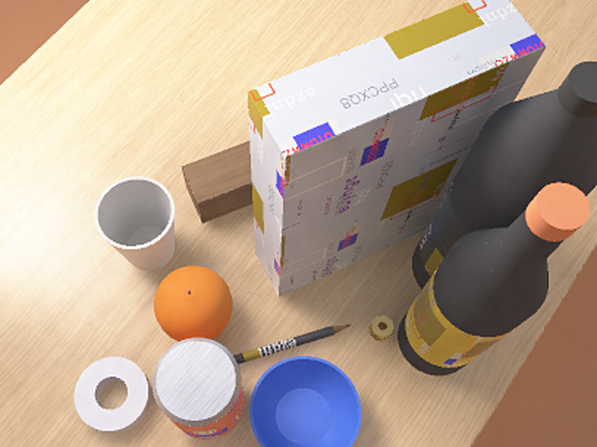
Input: Estimate depth: the box @ column 377, row 135. (Unit: inches) Answer in JSON.
Output: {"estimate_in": 17.6}
Input: Work out how far the point at column 56, row 197 is from the camera's viewpoint. (Unit: inches) Answer in JSON.
Output: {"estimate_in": 27.7}
Input: which one is more distant the block @ column 220, row 182 or the can @ column 200, row 387
Answer in JSON.
Output: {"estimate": "block"}
